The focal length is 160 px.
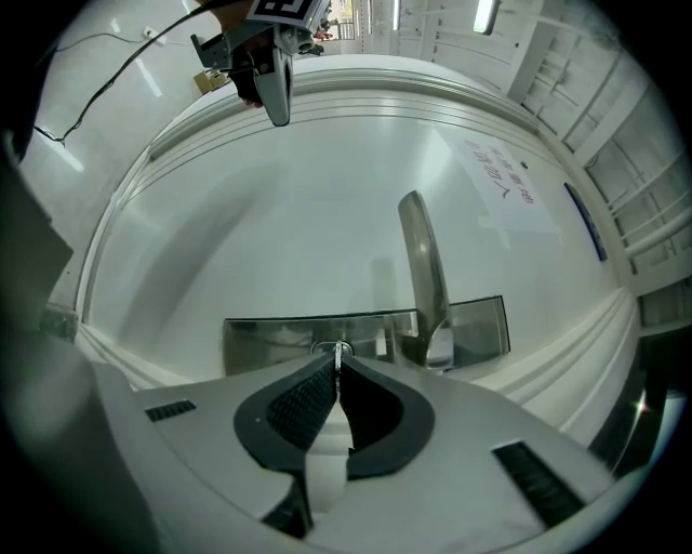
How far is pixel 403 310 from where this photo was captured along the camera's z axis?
161mm

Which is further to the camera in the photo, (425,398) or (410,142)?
(410,142)

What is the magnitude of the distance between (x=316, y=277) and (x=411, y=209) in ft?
0.378

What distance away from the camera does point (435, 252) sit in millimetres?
103

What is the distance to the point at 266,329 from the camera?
0.154 metres

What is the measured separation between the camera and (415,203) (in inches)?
4.62

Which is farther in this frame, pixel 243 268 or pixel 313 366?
pixel 243 268

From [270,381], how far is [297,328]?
0.301 ft

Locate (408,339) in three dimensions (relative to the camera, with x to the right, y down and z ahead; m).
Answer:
(0.058, 0.060, 0.139)

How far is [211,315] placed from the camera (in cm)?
16.4

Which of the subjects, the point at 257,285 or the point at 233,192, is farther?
the point at 233,192

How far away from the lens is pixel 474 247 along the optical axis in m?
0.180

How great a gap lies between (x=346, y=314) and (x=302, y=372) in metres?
0.092

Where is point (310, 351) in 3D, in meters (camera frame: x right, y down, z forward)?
(-0.032, 0.073, 0.145)

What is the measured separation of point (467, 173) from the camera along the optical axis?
0.736 ft

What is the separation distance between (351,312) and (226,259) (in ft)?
0.576

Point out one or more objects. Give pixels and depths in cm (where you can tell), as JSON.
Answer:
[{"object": "key", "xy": [340, 348]}, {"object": "handle", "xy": [423, 260], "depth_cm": 10.8}, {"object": "lock plate", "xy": [270, 335], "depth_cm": 15.2}]

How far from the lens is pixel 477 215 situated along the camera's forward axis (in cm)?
19.5
